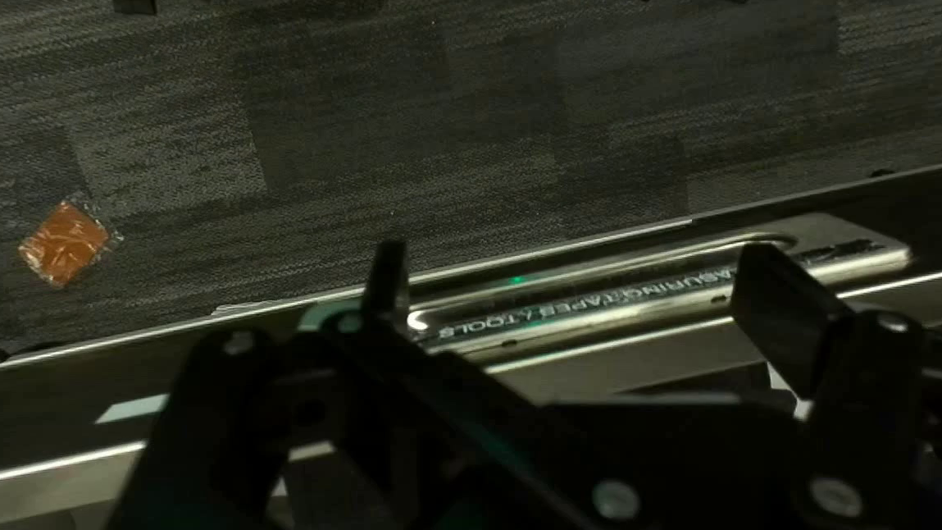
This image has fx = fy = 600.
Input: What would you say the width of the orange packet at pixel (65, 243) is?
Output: 0.100 meters.
